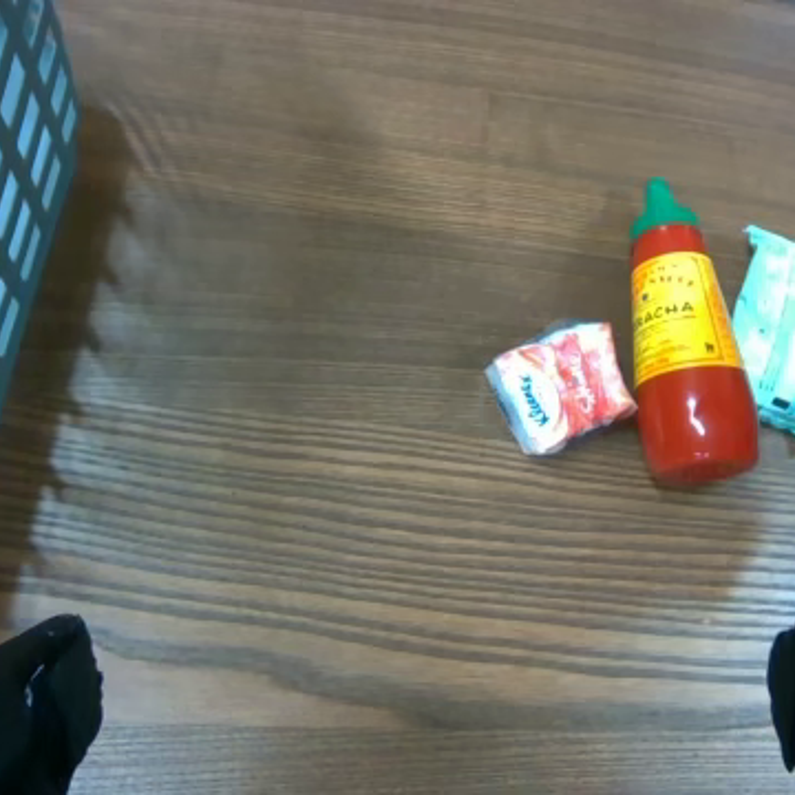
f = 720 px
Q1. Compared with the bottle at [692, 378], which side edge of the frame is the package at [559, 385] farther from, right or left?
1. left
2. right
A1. 2.

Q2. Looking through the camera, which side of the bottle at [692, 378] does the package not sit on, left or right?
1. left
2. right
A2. 2.

